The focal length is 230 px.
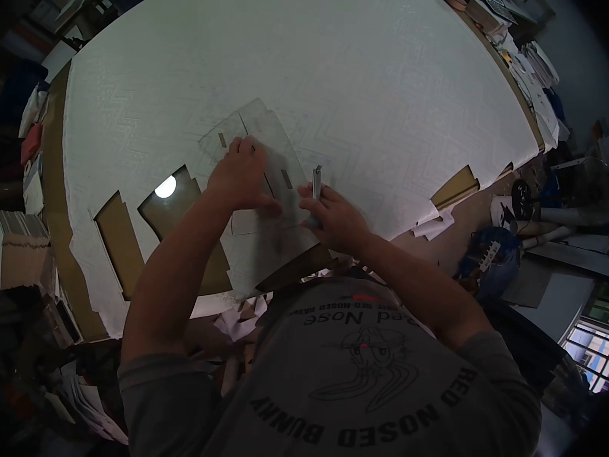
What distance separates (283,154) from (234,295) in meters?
0.301

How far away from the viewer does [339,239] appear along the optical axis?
1.262 ft

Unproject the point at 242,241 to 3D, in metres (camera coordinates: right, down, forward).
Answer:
(-0.121, 0.025, 0.448)

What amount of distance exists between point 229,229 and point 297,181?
16.4 centimetres

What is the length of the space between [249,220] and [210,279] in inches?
5.69

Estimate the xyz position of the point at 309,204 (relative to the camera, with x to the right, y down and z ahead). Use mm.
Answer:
(8, -41, 391)

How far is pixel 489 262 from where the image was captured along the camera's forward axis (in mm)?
1208

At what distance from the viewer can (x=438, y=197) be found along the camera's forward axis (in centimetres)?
45.3

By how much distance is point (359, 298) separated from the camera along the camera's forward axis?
1.196 ft

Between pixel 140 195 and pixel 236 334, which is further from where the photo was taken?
pixel 236 334

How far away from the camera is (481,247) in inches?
51.51

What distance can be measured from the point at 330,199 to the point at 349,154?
0.114m

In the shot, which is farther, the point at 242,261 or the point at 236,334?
the point at 236,334

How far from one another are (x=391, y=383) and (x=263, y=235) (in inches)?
13.35

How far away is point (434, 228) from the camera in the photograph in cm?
129.9

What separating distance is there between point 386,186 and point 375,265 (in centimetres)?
16.9

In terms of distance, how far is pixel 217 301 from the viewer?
446 mm

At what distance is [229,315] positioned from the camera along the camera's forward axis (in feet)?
4.376

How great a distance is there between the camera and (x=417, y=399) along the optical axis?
16.5 centimetres

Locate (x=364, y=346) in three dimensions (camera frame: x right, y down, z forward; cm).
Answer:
(7.6, 14.8, 25.9)
